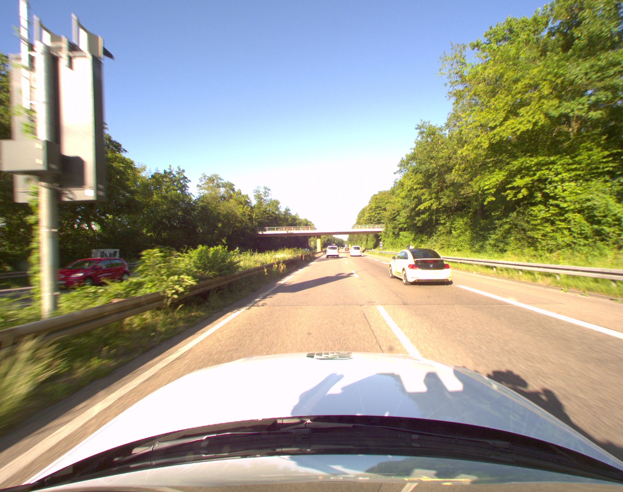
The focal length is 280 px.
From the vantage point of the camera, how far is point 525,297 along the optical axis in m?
7.75

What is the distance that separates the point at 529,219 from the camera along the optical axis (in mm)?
15544

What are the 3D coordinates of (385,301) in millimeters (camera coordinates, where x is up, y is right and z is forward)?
(-1525, 2068, 7621)

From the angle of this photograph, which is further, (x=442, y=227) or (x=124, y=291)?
(x=442, y=227)

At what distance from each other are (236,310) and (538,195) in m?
16.5

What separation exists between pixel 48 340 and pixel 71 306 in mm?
1366

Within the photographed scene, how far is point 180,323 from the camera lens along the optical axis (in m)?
5.66

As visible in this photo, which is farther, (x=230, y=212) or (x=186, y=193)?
(x=230, y=212)

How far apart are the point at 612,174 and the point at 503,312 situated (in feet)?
43.1

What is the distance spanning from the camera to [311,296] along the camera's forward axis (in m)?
8.60

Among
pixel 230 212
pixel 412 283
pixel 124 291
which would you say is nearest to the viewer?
pixel 124 291

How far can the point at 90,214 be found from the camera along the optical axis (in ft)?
69.5

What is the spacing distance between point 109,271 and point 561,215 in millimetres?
23689

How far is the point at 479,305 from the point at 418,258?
331 cm

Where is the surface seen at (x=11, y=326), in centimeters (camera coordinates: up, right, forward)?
(-92, -345, 339)

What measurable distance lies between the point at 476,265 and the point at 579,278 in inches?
250

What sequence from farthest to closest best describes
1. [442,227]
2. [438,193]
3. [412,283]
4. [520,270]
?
[442,227], [438,193], [520,270], [412,283]

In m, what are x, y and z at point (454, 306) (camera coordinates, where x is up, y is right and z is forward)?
(-1.50, 3.59, 6.77)

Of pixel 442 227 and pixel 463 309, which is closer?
pixel 463 309

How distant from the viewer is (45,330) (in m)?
3.42

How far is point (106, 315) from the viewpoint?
4290 millimetres

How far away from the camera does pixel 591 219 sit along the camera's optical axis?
12.3m

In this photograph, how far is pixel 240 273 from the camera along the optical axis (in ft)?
33.6
